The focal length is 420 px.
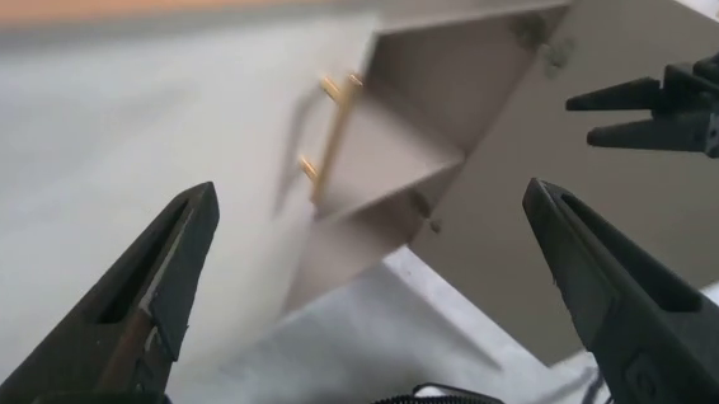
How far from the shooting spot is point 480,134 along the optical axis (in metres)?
0.745

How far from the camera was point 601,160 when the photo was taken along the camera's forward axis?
2.041 ft

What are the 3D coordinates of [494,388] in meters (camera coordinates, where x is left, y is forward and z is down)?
(-0.314, 0.966, 0.433)

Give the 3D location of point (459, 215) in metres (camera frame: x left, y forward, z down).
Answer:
(-0.197, 0.838, 0.027)

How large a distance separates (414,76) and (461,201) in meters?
0.255

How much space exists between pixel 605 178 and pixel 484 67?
0.830ft

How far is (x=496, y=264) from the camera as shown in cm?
82.5

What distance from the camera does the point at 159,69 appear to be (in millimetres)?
204

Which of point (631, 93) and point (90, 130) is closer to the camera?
point (90, 130)

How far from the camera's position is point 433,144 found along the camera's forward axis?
76.1cm

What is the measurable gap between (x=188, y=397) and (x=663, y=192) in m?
0.823

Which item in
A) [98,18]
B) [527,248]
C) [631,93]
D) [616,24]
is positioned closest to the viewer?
[98,18]

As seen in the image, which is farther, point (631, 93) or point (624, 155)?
point (624, 155)

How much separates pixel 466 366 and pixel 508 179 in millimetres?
489

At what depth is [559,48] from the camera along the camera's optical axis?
600 mm

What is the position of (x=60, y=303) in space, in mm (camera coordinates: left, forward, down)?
(210, 280, 71)

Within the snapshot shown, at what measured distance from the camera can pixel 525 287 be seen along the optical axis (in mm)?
800

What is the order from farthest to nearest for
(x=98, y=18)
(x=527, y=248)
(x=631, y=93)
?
(x=527, y=248), (x=631, y=93), (x=98, y=18)

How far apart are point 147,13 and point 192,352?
471mm

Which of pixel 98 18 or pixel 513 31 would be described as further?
pixel 513 31

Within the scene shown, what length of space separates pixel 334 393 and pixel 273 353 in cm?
14.8

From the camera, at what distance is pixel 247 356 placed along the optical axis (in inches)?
31.59

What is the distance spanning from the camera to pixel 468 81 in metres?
0.727
